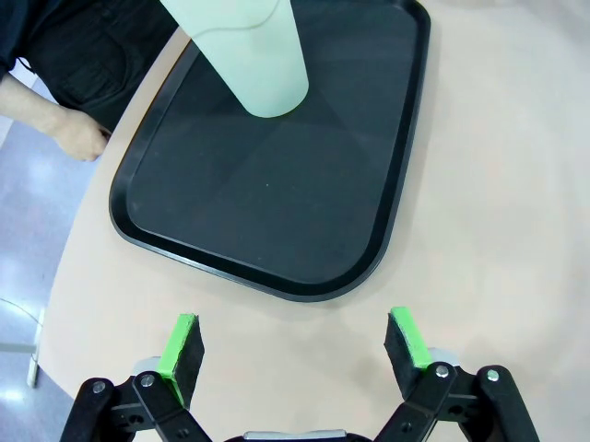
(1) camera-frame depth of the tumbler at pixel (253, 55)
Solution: 21.4cm
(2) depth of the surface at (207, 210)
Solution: 27.7cm
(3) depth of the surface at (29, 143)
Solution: 181.4cm
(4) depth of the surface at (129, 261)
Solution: 28.6cm
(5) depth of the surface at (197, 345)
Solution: 12.7cm
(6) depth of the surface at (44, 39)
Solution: 31.1cm
